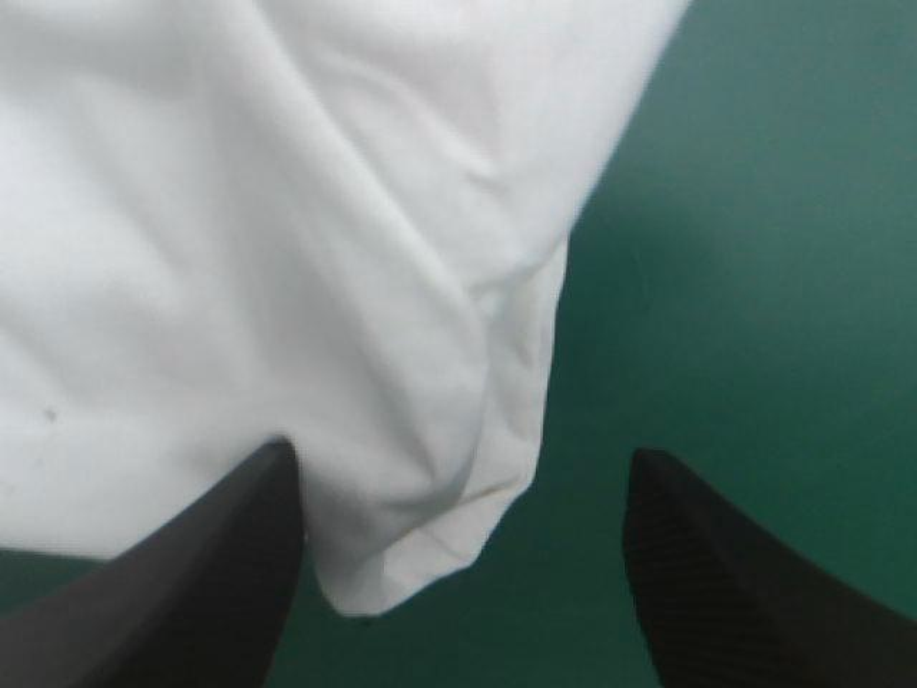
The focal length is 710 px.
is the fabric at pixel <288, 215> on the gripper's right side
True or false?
False.

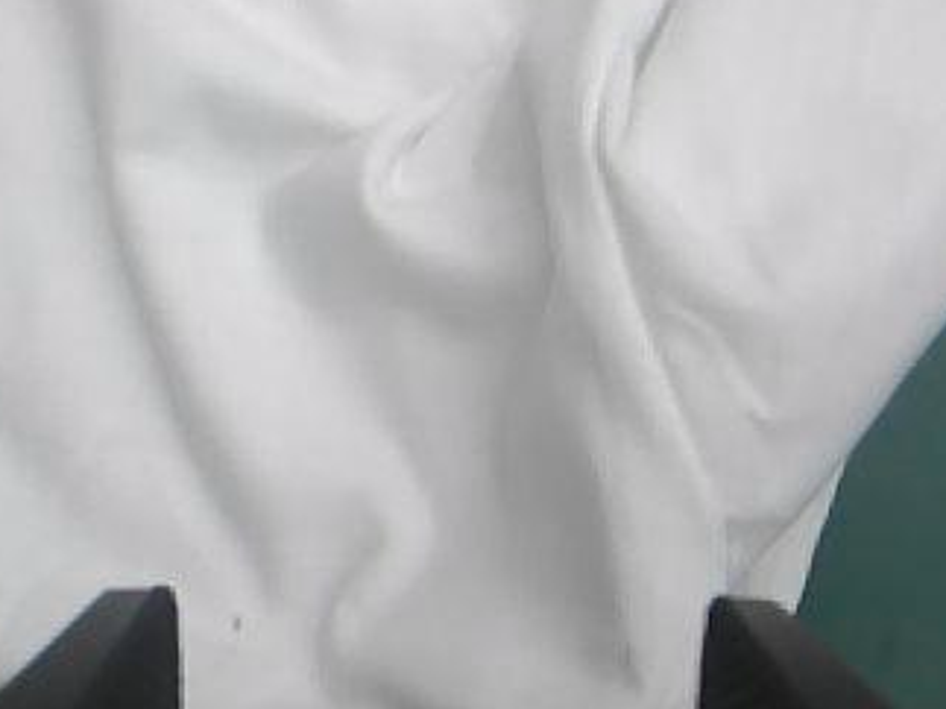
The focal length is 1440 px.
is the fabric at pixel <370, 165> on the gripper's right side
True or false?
False.

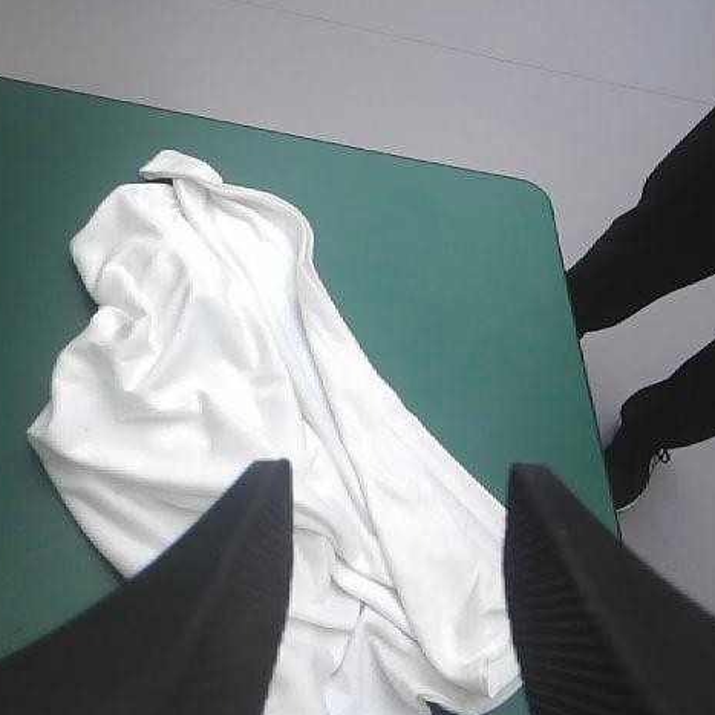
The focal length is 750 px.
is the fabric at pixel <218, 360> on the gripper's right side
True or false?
False.

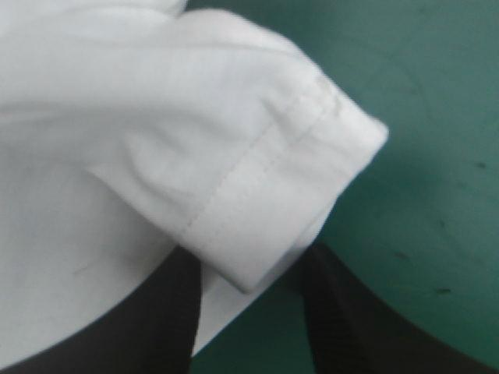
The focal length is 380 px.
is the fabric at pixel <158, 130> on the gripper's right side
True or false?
False.

